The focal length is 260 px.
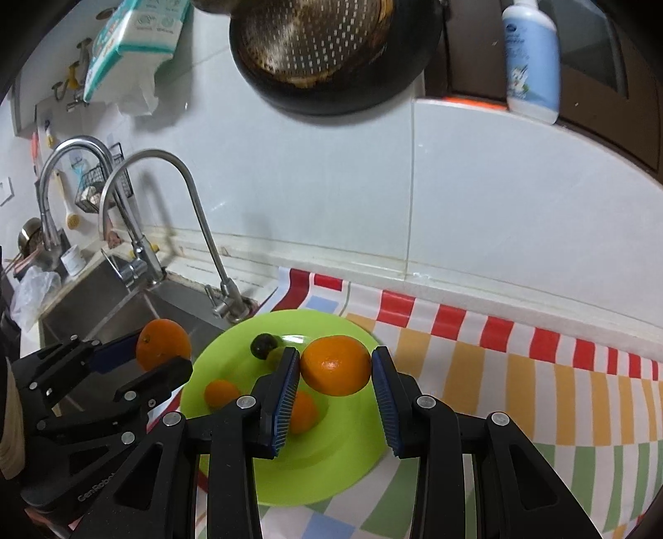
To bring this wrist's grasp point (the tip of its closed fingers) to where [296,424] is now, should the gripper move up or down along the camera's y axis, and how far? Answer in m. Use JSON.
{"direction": "down", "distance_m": 0.080}

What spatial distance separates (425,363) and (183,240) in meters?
0.505

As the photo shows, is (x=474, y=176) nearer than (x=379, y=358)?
No

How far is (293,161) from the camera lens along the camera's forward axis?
0.910 ft

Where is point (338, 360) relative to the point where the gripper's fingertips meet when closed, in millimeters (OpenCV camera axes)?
(0, -3, -19)

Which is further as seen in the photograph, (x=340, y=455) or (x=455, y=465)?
(x=340, y=455)

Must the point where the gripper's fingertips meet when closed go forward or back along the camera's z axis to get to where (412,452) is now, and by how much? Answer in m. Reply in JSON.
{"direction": "back", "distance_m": 0.066}

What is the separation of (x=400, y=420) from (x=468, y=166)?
22.9 centimetres

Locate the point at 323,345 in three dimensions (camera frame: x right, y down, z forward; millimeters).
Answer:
(-6, 28, 117)

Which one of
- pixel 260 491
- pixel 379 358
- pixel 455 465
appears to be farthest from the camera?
pixel 260 491

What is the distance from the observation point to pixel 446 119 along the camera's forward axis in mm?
182

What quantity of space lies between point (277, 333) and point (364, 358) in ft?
0.627

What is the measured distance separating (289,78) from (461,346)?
0.335 m

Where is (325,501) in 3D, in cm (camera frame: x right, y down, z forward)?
(-0.8, 17.7, 15.3)

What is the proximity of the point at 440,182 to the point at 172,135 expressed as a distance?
0.429 meters

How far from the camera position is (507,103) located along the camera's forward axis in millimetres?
166

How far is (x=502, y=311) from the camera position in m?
0.259

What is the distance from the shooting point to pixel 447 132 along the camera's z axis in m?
0.190

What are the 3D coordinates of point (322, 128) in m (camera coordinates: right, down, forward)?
(-0.014, -0.168, 0.237)

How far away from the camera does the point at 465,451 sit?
0.063m

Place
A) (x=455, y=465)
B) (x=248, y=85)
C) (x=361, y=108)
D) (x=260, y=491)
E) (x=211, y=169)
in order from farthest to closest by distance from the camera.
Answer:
(x=211, y=169) → (x=248, y=85) → (x=361, y=108) → (x=260, y=491) → (x=455, y=465)

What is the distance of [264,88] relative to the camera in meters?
0.201

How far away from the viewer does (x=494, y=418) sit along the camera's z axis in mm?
64

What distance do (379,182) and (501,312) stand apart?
0.209 m

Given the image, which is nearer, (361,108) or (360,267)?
(361,108)

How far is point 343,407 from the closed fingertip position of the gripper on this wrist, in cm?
11.9

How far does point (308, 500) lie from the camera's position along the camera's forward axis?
0.142m
